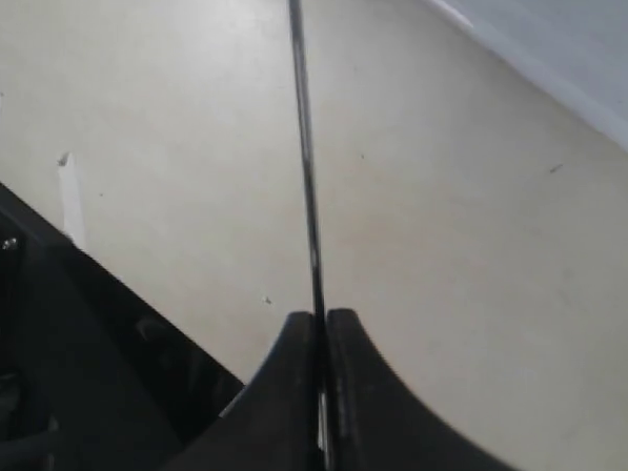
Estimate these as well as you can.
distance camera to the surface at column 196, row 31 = 27.1 centimeters.
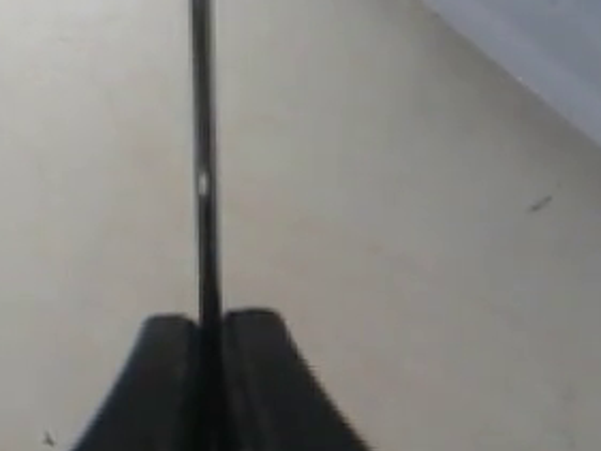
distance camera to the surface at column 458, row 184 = 22.4 centimeters.
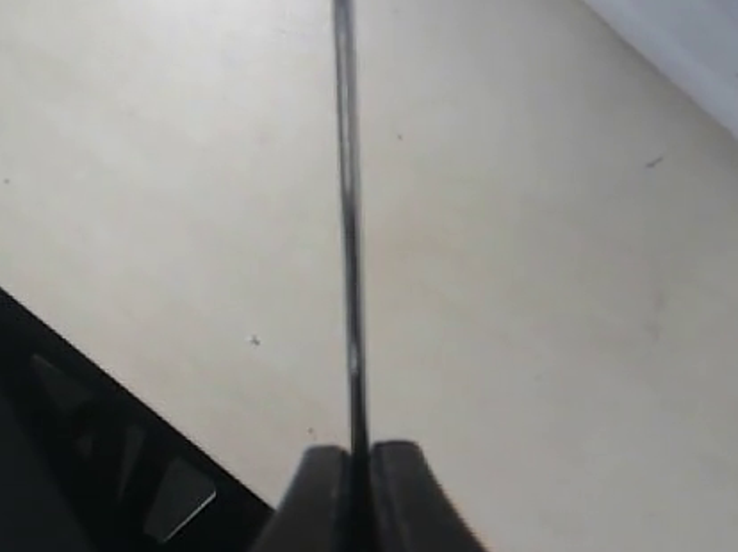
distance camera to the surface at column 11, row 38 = 36.2 centimeters.
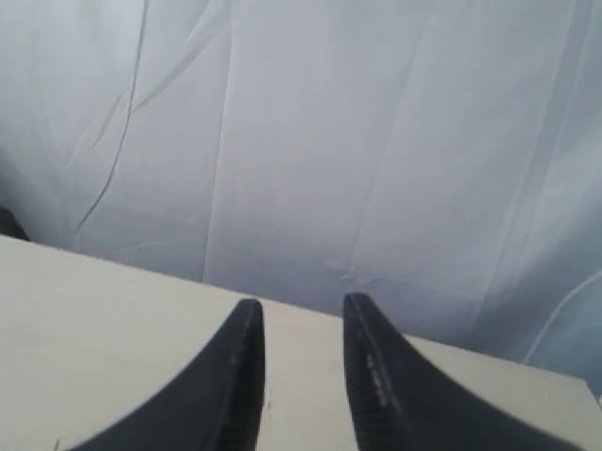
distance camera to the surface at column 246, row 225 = 85.8 centimeters.
